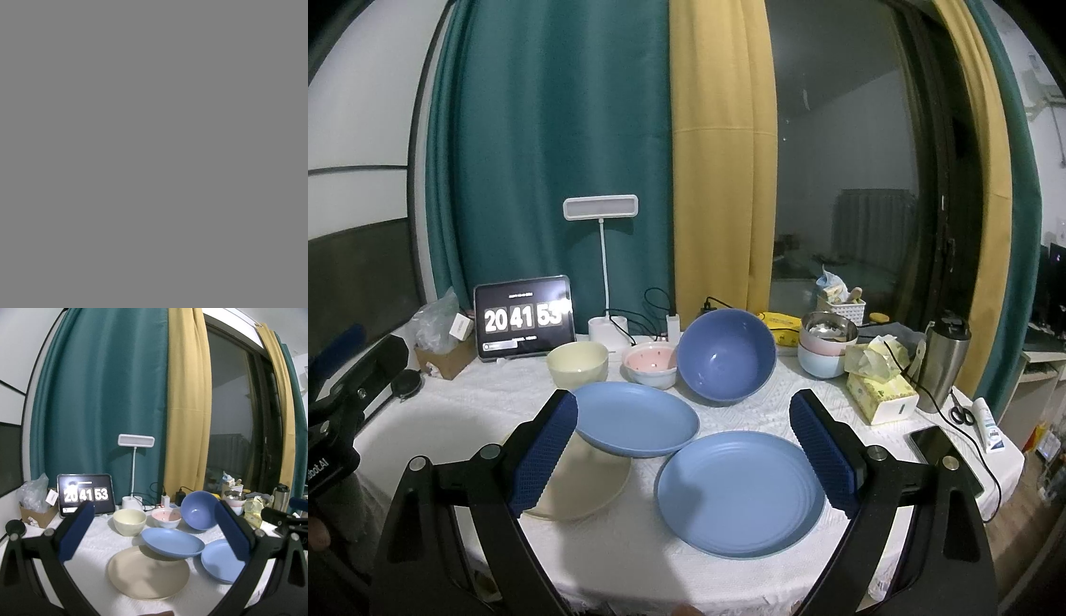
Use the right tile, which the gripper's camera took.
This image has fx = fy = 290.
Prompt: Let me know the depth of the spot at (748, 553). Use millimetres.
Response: That's 213 mm.

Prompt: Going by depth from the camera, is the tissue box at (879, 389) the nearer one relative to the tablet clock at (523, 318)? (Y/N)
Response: Y

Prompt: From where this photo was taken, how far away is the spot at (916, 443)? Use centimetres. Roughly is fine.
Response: Roughly 30 cm from the viewpoint.

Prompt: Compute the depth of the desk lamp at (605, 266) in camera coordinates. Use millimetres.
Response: About 631 mm from the camera.

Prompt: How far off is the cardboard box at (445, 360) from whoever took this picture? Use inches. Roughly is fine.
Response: About 18 in from the camera.

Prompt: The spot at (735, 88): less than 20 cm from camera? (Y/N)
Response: N

